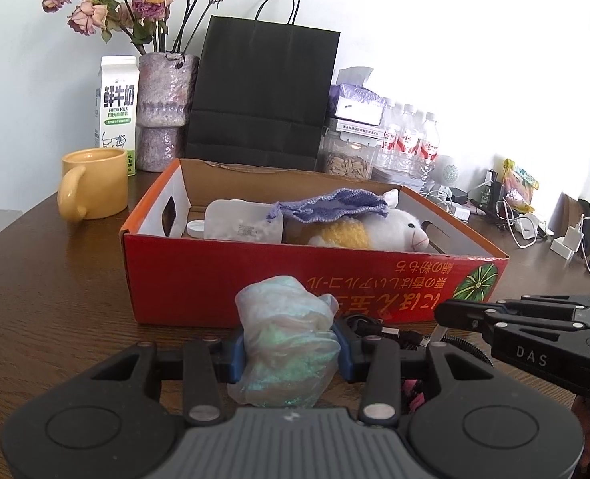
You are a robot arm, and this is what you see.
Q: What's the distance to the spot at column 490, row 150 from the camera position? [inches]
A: 28.5 in
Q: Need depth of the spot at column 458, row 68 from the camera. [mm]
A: 612 mm
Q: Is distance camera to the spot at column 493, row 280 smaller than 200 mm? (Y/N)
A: N
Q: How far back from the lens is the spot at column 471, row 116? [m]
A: 0.674 m
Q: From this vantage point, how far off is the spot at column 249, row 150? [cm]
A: 54.5 cm
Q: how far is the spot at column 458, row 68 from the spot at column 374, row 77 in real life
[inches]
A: 10.2 in
